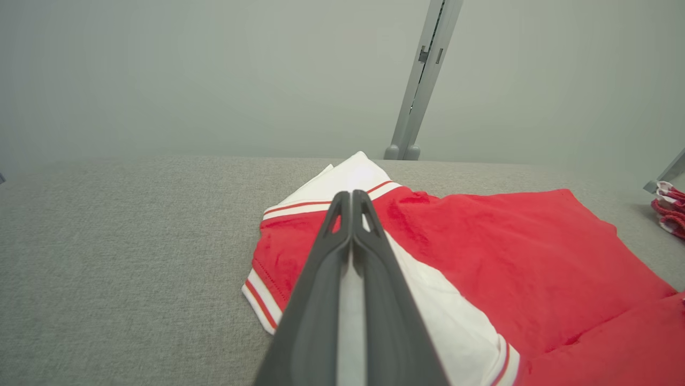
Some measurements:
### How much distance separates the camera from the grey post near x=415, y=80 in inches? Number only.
25.5

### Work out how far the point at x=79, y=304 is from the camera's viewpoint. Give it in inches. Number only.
6.7

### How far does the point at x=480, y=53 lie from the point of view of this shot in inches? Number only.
25.2

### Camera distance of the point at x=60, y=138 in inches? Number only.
21.5

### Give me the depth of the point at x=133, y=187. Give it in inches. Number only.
10.8

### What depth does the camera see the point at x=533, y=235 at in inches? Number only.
10.9

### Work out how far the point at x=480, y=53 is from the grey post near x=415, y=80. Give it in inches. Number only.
6.9

